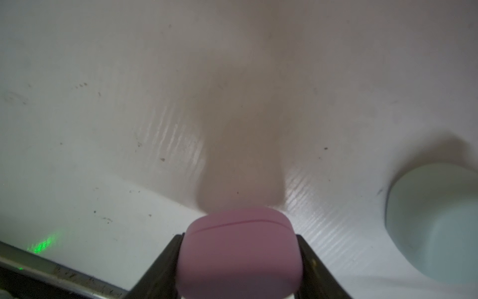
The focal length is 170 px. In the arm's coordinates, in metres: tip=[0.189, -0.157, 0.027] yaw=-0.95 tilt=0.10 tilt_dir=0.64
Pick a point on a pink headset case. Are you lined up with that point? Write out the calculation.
Pink headset case: pixel (239, 260)
Where the gripper would land: (238, 217)
Error right in the picture ≈ 0.000 m
Error up in the picture ≈ 0.019 m (as if seen from straight overhead; perspective puts the point's pixel below the landing spot)
Picture right, in the arm's axes = (cos(yaw), sin(yaw)) = (cos(-0.95), sin(-0.95)) = (0.582, -0.813)
Picture up, in the arm's axes = (-sin(yaw), cos(yaw)) = (0.813, 0.582)
Move = error right × picture right + error up × picture up = 0.000 × (0.582, -0.813) + 0.019 × (0.813, 0.582) = (0.015, 0.011) m
Goal = tip + move = (0.189, -0.157) + (0.015, 0.011) = (0.204, -0.146) m
Distance to move = √(0.015² + 0.011²) = 0.019 m
Lined up (within 0.02 m)? 0.019 < 0.02, so yes
